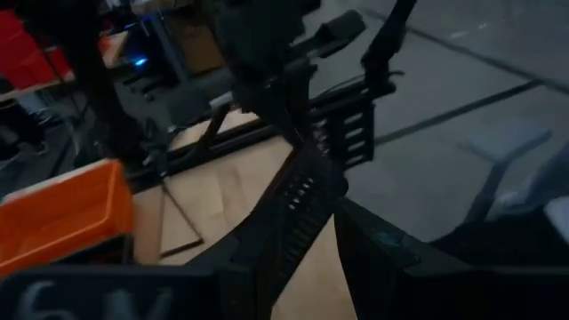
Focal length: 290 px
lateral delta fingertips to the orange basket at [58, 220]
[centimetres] left 31.5 centimetres
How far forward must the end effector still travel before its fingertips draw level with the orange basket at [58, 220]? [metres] roughly 0.232 metres
